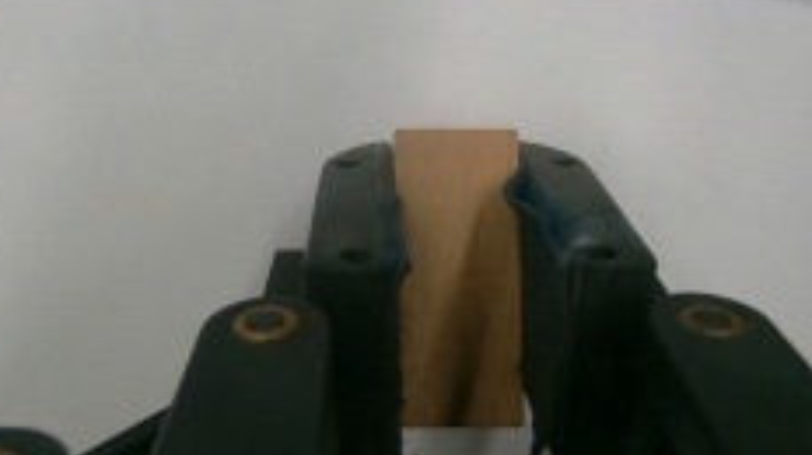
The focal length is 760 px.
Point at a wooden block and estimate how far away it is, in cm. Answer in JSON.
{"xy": [453, 162], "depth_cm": 10.2}
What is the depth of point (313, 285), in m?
0.081
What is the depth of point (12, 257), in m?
0.112
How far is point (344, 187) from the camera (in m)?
0.095
